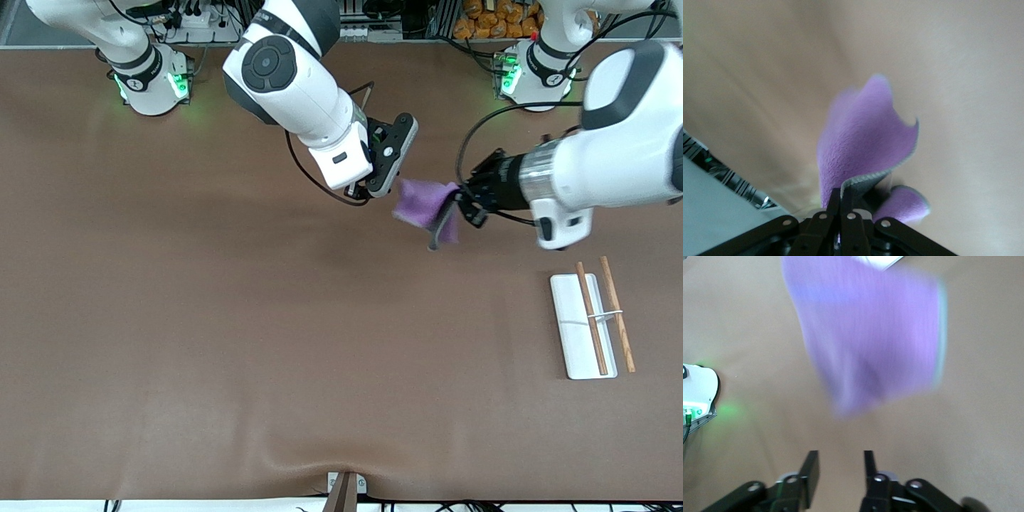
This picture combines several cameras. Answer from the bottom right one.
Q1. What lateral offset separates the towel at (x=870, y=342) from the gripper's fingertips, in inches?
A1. Right: 1.3 inches.

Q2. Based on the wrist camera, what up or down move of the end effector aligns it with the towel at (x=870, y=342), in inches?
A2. Up: 4.1 inches.

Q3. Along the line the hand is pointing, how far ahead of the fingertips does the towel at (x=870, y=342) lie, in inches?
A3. About 5.1 inches.

